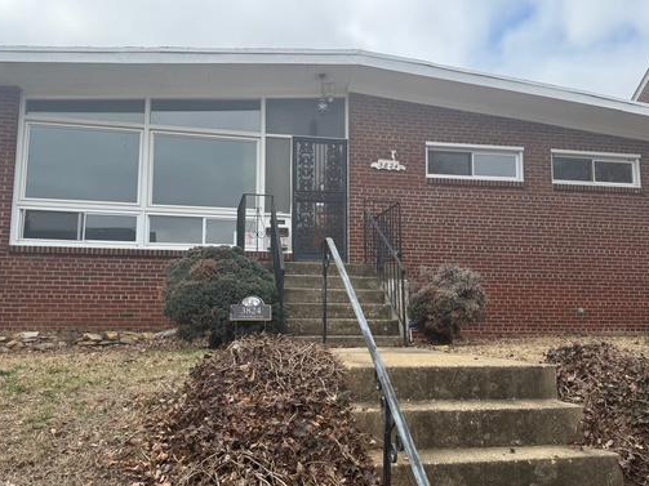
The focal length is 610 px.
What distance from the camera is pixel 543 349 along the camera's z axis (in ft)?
22.7

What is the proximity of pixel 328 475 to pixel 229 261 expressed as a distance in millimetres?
4821

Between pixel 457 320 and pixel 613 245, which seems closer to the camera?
pixel 457 320

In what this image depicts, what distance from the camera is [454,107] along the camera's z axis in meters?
10.6

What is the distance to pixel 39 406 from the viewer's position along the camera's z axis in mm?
4380

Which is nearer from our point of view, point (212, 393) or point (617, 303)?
point (212, 393)

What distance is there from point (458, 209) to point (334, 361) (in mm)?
6717

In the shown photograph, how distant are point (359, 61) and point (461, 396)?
22.6ft

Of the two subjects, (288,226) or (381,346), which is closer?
(381,346)

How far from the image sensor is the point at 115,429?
3868 mm

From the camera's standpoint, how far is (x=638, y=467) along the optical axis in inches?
143

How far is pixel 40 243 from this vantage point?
9.34 meters

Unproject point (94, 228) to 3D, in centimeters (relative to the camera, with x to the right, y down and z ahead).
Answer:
(-355, -22, 955)

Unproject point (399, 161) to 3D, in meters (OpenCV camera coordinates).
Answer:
(1.25, -1.35, 10.27)

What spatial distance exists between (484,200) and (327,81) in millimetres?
3305

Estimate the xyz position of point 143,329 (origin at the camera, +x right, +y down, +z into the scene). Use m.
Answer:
(-2.73, 1.31, 9.27)

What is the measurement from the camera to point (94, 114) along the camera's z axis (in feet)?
32.6

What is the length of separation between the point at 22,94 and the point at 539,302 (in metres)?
9.02

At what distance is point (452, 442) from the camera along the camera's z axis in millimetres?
3478

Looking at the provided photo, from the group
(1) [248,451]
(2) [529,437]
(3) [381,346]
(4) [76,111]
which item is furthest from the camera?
(4) [76,111]

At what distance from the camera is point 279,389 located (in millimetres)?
3627

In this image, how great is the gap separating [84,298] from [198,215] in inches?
83.5

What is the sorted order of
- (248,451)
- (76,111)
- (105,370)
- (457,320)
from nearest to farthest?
(248,451)
(105,370)
(457,320)
(76,111)
